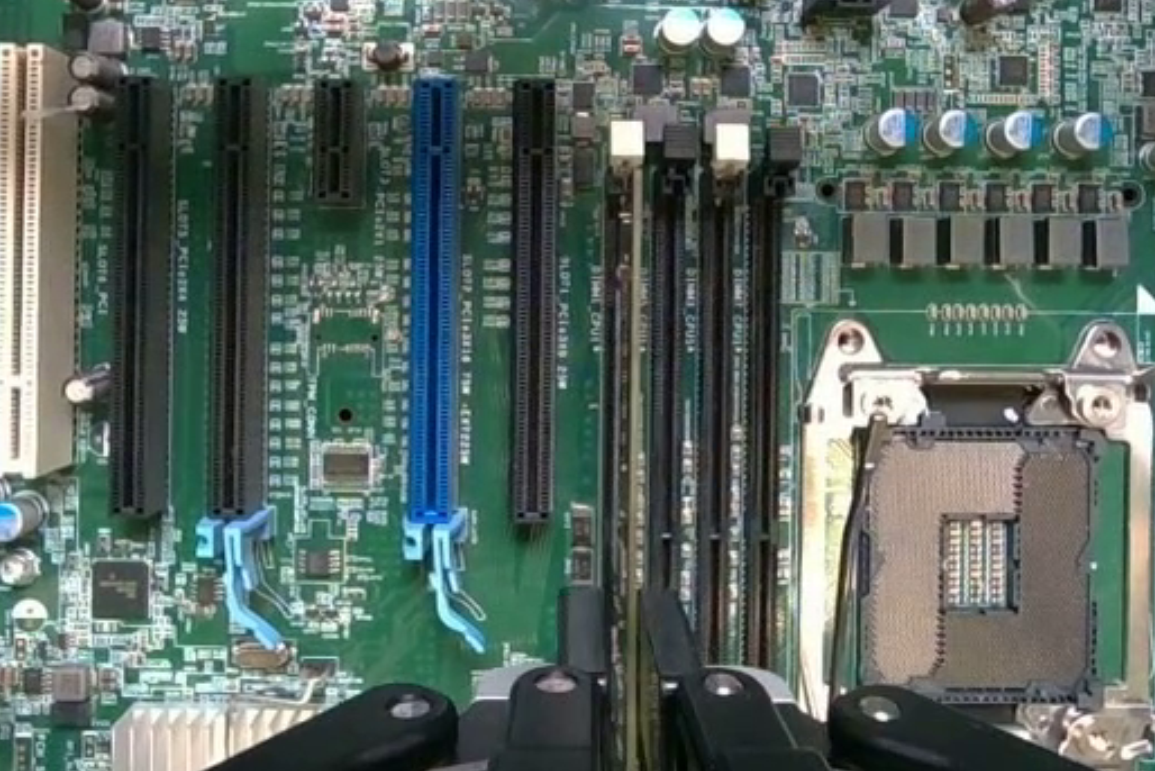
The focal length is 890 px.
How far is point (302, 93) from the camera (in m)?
0.19
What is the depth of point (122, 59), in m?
0.19
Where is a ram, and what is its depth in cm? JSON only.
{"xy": [625, 407], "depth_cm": 18.8}
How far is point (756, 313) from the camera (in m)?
0.19
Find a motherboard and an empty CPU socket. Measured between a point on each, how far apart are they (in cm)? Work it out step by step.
Motherboard: at (353, 407), depth ≈ 18.9 cm
Empty CPU socket: at (976, 542), depth ≈ 18.9 cm
Difference in the image plane ≈ 13.7 cm
Depth difference = 18.9 - 18.9 = 0.0 cm
Straight-line distance = √(difference in the image plane² + depth difference²) = √(13.7² + 0.0²) = 13.7 cm
